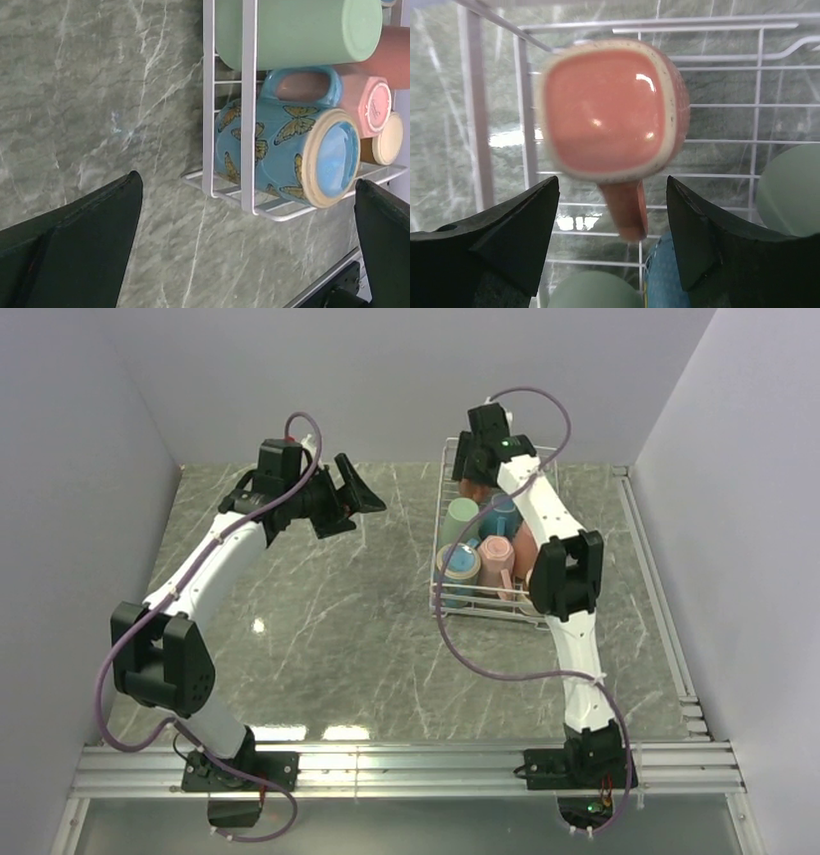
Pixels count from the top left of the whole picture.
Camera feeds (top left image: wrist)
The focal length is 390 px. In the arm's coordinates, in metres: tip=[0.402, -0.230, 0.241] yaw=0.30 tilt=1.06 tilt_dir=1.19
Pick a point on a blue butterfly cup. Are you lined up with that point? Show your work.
Blue butterfly cup: pixel (274, 142)
Where the gripper would land if lowered straight down: (39, 132)
Gap right in the picture ≈ 0.132 m
Gap up in the picture ≈ -0.007 m
Picture right, in the arm's axes = (cos(yaw), sin(yaw)) = (cos(0.30), sin(0.30)) = (0.955, 0.296)
Picture up, in the arm's axes = (-sin(yaw), cos(yaw)) = (-0.296, 0.955)
Move = gap right × picture right + gap up × picture up = 0.132 × (0.955, 0.296) + (-0.007) × (-0.296, 0.955) = (0.128, 0.032) m
Goal = tip + move = (0.402, -0.230) + (0.128, 0.032) = (0.530, -0.198) m
Distance to move = √(0.128² + 0.032²) = 0.132 m
Lined up (within 0.02 m)? 0.132 ≥ 0.02, so no
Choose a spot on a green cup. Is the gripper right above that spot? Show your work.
Green cup: pixel (295, 22)
Where the gripper would land if lowered straight down: (39, 132)
Gap right in the picture ≈ 0.137 m
Gap up in the picture ≈ 0.085 m
Picture right, in the arm's axes = (cos(yaw), sin(yaw)) = (cos(0.30), sin(0.30)) = (0.955, 0.296)
Picture up, in the arm's axes = (-sin(yaw), cos(yaw)) = (-0.296, 0.955)
Move = gap right × picture right + gap up × picture up = 0.137 × (0.955, 0.296) + 0.085 × (-0.296, 0.955) = (0.106, 0.122) m
Goal = tip + move = (0.402, -0.230) + (0.106, 0.122) = (0.508, -0.108) m
Distance to move = √(0.106² + 0.122²) = 0.162 m
Lined up (within 0.02 m)? 0.162 ≥ 0.02, so no
